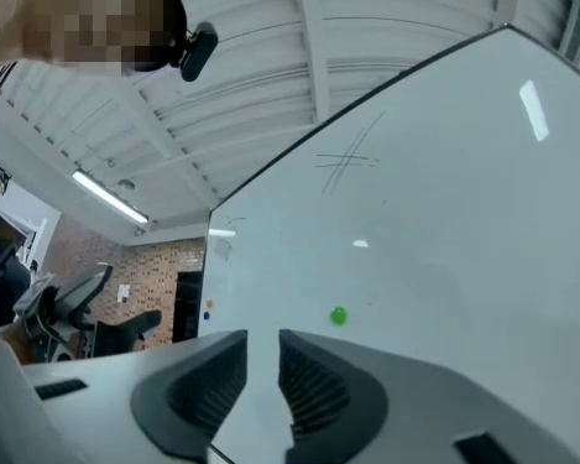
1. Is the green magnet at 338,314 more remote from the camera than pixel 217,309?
No
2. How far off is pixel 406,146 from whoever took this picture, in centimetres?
31 centimetres
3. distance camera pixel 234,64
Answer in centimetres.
104 centimetres
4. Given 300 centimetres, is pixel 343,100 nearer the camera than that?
Yes
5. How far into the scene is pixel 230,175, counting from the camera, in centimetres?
207 centimetres
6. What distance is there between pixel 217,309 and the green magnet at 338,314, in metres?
0.40 metres
